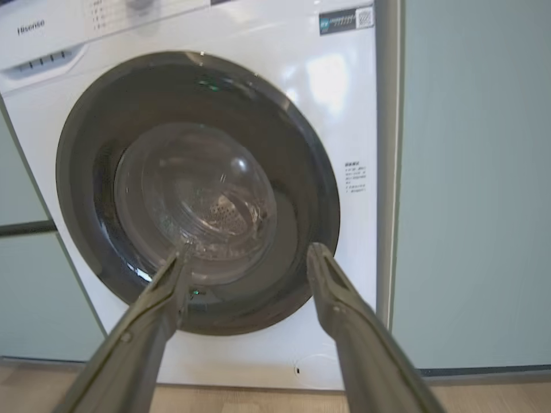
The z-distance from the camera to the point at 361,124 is 43.0 cm.
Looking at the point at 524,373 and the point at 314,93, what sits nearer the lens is the point at 314,93.
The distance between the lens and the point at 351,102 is 42.0 cm.
